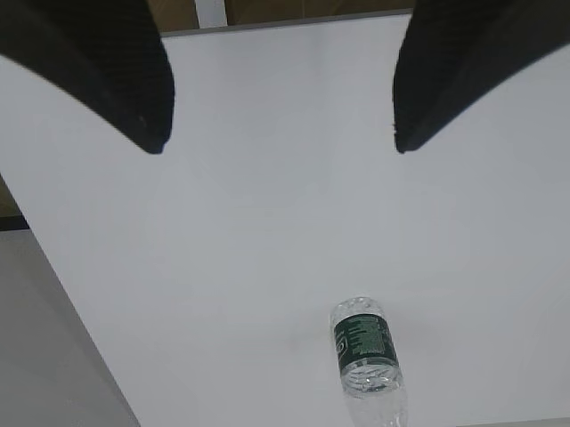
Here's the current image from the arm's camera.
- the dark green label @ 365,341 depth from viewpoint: 17.2 inches
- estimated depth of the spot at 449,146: 14.3 inches
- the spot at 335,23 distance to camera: 11.9 inches
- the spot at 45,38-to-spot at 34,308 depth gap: 34.0 inches
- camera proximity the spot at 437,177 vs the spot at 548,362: the spot at 437,177
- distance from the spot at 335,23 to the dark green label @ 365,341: 11.4 inches
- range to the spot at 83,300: 18.5 inches
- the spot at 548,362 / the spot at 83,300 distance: 21.9 inches
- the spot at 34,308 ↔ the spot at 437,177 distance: 34.7 inches
